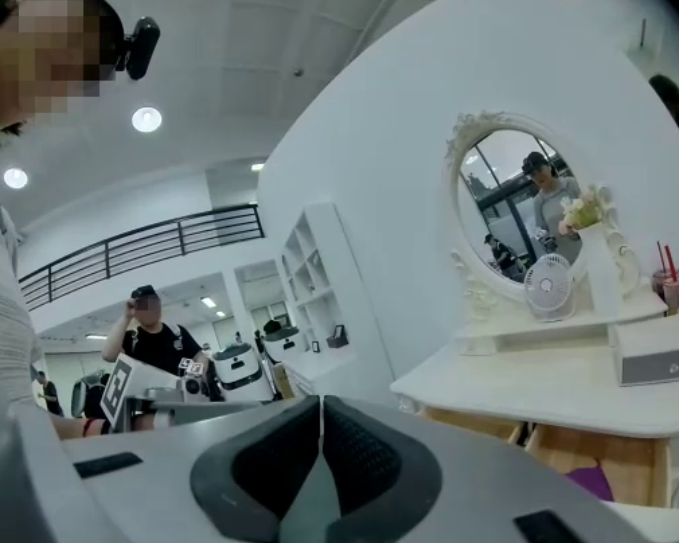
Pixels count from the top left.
distance from camera to pixel (323, 152)? A rough figure will do.
Answer: 1.5 m.
What's the range from the camera to pixel (338, 297)? A rough figure will do.
Answer: 1.4 m.
How far is pixel (370, 252) from where the picture was taken? A rough figure will do.
Answer: 1.3 m.
